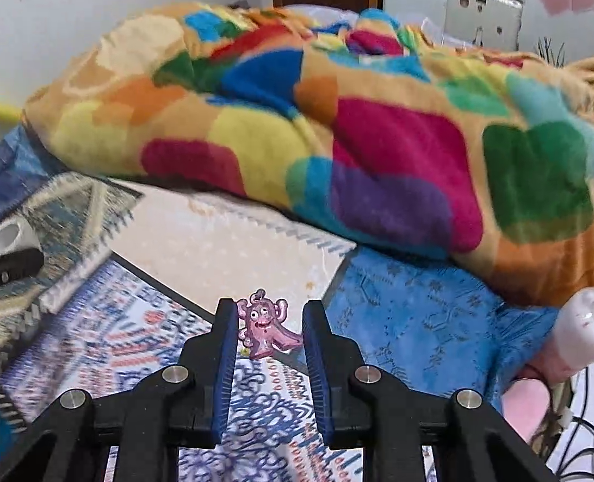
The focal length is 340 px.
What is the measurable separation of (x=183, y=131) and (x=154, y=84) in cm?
15.5

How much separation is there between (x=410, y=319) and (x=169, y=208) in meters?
0.24

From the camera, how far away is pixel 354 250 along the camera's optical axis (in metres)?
0.28

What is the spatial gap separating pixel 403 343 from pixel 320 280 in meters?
0.08

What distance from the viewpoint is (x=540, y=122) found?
0.28 m

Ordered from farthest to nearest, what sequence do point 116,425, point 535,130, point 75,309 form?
point 535,130 → point 75,309 → point 116,425

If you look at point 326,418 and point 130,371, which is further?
point 130,371

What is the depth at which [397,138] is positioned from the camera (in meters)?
0.30

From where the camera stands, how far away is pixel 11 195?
34.6 centimetres

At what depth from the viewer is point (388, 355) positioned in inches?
8.66

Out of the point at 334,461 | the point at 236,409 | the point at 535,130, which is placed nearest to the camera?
the point at 334,461

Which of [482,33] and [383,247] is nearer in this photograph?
[383,247]

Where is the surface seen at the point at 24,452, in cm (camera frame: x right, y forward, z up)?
(-5.3, 4.0, -4.5)

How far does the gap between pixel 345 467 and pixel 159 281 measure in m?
0.20

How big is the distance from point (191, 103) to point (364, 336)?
13.27 inches

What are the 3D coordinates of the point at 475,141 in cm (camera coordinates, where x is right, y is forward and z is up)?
(18.2, 29.3, 9.8)

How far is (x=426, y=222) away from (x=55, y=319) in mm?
341

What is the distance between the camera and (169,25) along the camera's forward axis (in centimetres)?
51.5

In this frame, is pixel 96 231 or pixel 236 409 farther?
pixel 96 231

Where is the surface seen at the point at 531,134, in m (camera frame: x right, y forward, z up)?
(0.252, 0.279, 0.108)

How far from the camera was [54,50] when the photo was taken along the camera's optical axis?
0.91m

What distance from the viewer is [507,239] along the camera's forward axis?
27.0 cm

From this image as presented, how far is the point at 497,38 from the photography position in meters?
1.10
